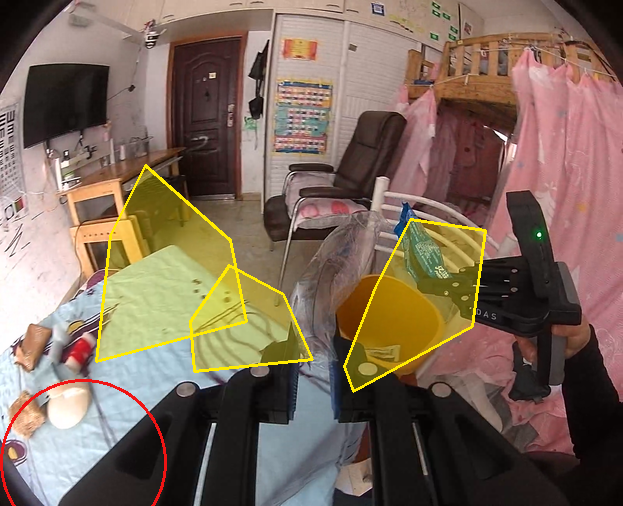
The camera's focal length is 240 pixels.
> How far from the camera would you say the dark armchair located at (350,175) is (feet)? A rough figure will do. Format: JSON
{"result_ft": 4}
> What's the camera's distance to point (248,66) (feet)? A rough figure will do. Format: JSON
{"result_ft": 6}
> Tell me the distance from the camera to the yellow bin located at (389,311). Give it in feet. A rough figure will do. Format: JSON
{"result_ft": 2}
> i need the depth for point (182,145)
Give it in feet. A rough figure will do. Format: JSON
{"result_ft": 7}
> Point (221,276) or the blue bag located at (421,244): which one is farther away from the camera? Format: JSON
{"result": "point (221,276)"}
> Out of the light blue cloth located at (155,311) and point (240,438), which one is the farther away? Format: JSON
{"result": "light blue cloth located at (155,311)"}
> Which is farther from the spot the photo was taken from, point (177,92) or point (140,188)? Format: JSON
{"result": "point (177,92)"}
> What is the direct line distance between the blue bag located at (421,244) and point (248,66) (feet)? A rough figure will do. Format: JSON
{"result_ft": 9}
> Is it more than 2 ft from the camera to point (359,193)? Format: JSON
{"result": true}
